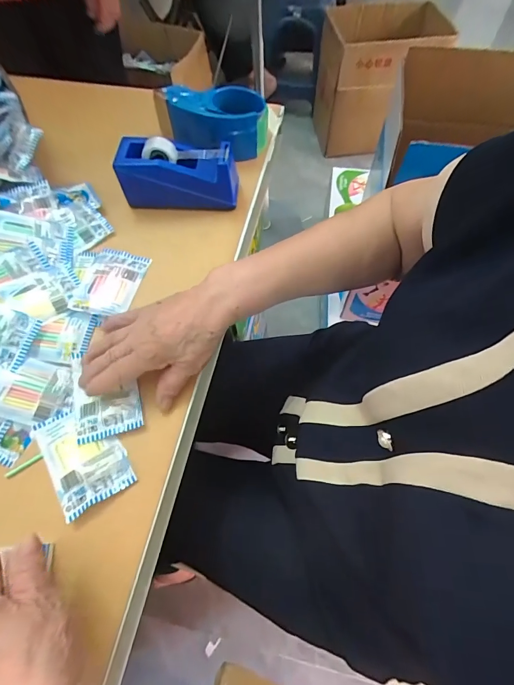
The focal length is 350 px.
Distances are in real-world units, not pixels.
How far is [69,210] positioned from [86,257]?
7.2cm

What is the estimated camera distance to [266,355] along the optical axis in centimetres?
54.2

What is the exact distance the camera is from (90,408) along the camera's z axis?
0.36 m

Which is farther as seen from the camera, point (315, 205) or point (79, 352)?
point (315, 205)

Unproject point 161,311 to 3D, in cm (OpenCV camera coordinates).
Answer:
(-9.5, -3.1, 35.4)

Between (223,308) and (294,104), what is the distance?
58.73 inches

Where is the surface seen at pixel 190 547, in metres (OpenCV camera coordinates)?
(-0.088, 0.273, 0.469)

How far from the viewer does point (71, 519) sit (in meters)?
0.31

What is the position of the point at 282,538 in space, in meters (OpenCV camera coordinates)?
(0.035, 0.264, 0.476)

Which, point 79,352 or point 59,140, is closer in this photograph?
point 79,352

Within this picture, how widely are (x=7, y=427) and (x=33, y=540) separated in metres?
0.15

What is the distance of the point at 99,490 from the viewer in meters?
0.33

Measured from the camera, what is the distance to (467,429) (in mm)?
202

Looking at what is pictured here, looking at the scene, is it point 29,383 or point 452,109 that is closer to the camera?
point 29,383

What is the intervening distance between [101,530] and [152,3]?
1838mm

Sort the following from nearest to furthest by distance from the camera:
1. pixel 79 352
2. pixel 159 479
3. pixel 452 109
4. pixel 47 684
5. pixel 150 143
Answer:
pixel 47 684 < pixel 159 479 < pixel 79 352 < pixel 150 143 < pixel 452 109

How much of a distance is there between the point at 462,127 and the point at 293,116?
3.492 ft

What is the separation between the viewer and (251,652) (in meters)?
0.80

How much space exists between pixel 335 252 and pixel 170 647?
0.92 meters

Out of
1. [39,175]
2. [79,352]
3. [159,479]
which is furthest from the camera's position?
[39,175]

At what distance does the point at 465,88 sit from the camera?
556 mm

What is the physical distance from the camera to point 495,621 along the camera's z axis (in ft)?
0.57

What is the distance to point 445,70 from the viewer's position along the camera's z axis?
0.53m
